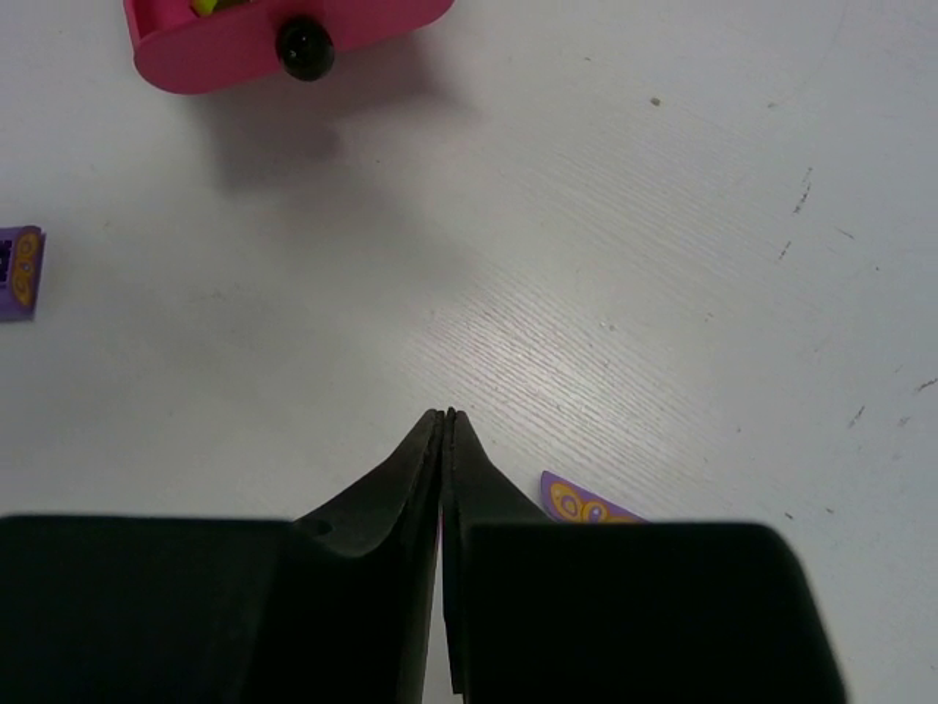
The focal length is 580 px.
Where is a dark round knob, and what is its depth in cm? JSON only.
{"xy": [304, 44], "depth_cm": 29.6}
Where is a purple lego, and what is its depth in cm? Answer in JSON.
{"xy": [21, 242], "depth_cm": 37.0}
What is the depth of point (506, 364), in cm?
34.1
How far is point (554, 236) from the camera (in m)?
0.358
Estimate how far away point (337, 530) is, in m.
0.074
